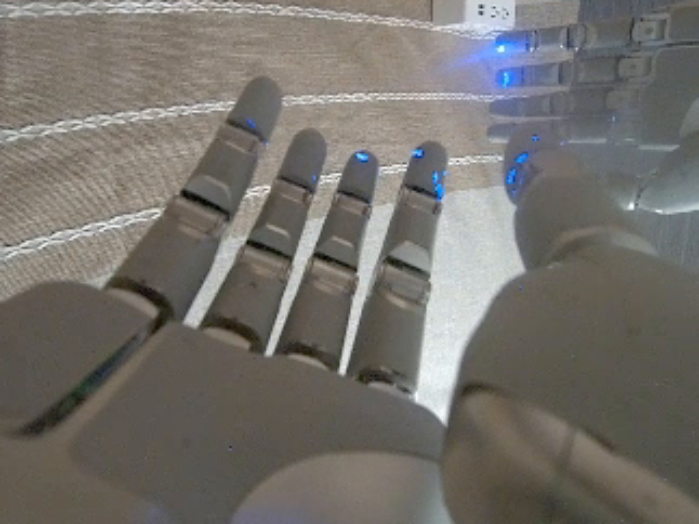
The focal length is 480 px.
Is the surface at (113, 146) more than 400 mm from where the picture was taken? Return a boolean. true
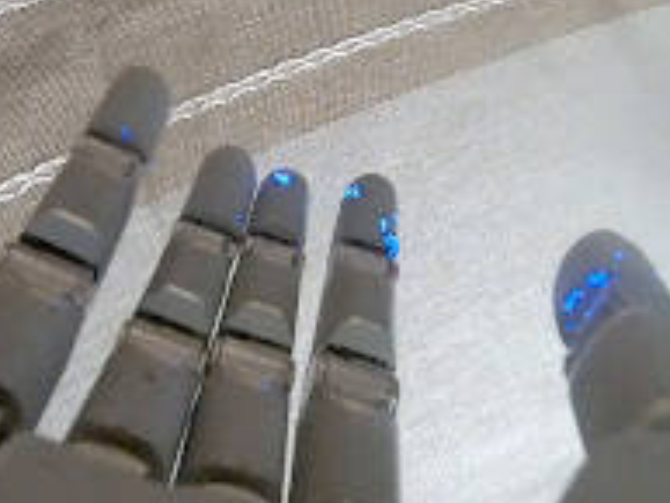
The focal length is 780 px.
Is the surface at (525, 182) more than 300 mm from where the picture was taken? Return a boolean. true
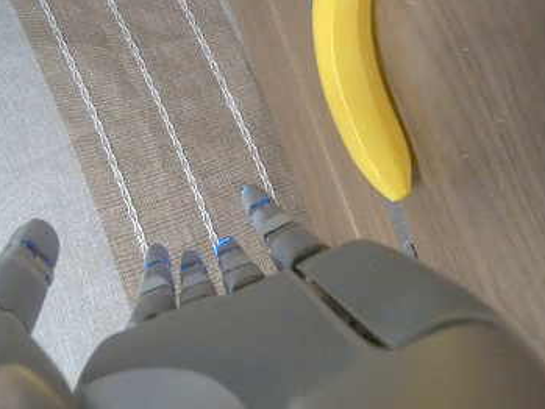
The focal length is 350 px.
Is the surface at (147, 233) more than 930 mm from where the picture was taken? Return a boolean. false
